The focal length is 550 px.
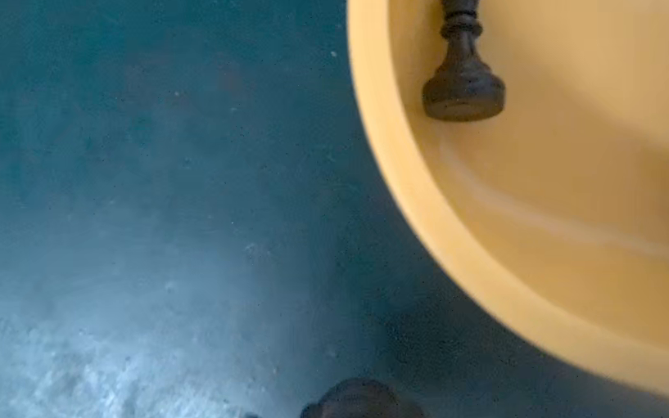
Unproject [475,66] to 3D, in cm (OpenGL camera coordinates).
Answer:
(3.3, 3.2, -12.6)

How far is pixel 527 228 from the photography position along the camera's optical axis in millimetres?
136

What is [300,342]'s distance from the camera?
0.149m

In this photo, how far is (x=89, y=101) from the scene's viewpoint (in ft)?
0.487

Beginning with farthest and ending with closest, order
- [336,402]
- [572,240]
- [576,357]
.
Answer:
1. [572,240]
2. [336,402]
3. [576,357]

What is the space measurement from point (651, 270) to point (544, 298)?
71mm

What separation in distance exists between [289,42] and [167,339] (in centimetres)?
8.0

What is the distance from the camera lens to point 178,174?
14.9cm

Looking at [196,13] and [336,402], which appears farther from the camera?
[196,13]

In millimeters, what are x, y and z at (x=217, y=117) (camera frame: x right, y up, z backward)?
(-31, 24, -148)

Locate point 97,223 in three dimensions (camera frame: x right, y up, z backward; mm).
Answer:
(-63, -3, -149)

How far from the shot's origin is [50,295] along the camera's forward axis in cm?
15.0

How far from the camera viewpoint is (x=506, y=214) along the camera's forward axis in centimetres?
13.7

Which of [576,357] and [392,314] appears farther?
[392,314]

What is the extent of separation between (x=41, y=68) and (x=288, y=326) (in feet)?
0.308

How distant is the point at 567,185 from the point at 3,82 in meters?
0.152

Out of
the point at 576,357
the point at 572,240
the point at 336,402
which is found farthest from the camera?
the point at 572,240

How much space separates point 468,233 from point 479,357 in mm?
81

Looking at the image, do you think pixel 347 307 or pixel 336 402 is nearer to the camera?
pixel 336 402

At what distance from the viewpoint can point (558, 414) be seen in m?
0.148

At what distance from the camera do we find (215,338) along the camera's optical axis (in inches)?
5.89

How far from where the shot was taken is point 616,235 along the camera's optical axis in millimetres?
138

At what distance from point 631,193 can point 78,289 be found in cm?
14.5
